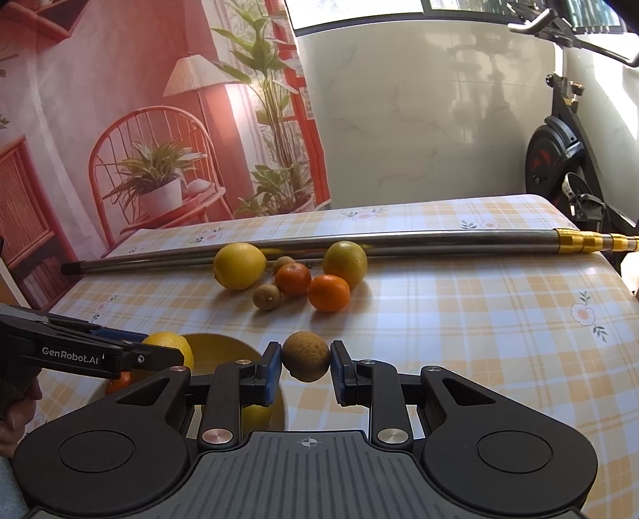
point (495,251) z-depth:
28.5cm
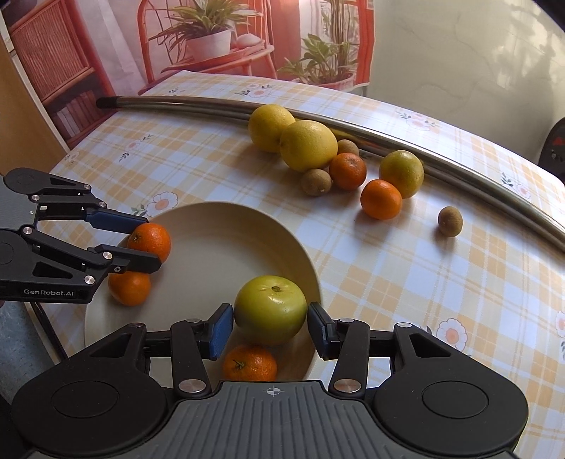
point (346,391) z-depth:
5.6cm
